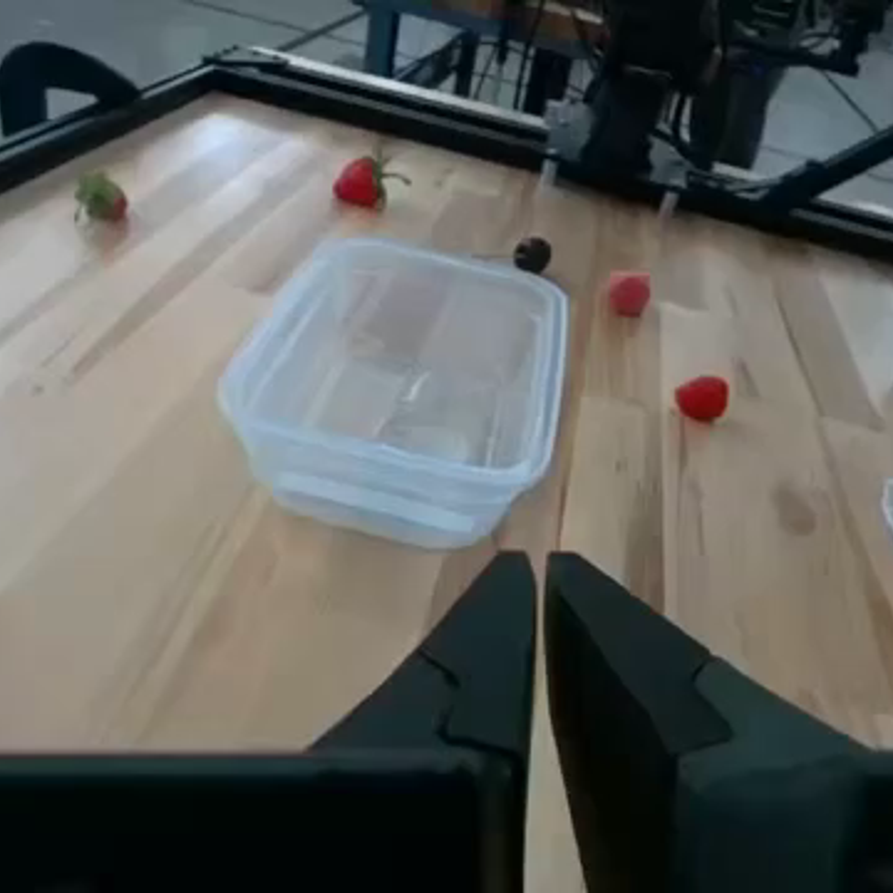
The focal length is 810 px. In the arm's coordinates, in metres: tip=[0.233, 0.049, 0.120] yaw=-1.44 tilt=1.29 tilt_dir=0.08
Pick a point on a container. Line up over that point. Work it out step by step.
Container: at (390, 380)
Going straight down, the gripper lands: below the image
Offset right in the image ≈ -0.031 m
Offset up in the image ≈ 0.270 m
Image right, in the arm's axes = (cos(yaw), sin(yaw)) = (cos(-1.44), sin(-1.44)) = (0.130, -0.991)
Image up, in the arm's axes = (-sin(yaw), cos(yaw)) = (0.991, 0.130)
Move = offset right × image right + offset up × image up = -0.031 × (0.130, -0.991) + 0.270 × (0.991, 0.130) = (0.264, 0.066) m
New position = tip + move = (0.233, 0.049) + (0.264, 0.066) = (0.497, 0.115) m
Length of the move = √(0.264² + 0.066²) = 0.272 m
Lined up already (within 0.02 m)? 0.272 ≥ 0.02, so no
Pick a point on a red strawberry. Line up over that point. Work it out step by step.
Red strawberry: at (705, 393)
Going straight down, the gripper lands: below the image
Offset right in the image ≈ 0.134 m
Offset up in the image ≈ 0.287 m
Image right, in the arm's axes = (cos(yaw), sin(yaw)) = (cos(-1.44), sin(-1.44)) = (0.130, -0.991)
Image up, in the arm's axes = (-sin(yaw), cos(yaw)) = (0.991, 0.130)
Move = offset right × image right + offset up × image up = 0.134 × (0.130, -0.991) + 0.287 × (0.991, 0.130) = (0.302, -0.095) m
New position = tip + move = (0.233, 0.049) + (0.302, -0.095) = (0.535, -0.046) m
Length of the move = √(0.302² + (-0.095)²) = 0.317 m
Lined up already (within 0.02 m)? 0.317 ≥ 0.02, so no
